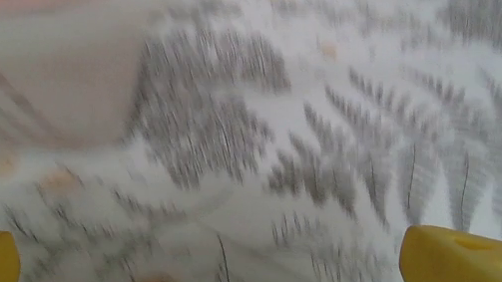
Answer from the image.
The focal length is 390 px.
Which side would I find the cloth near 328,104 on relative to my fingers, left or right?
right
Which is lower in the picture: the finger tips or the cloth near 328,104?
the finger tips
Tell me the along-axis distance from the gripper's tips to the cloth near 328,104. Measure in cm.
11.0 centimeters
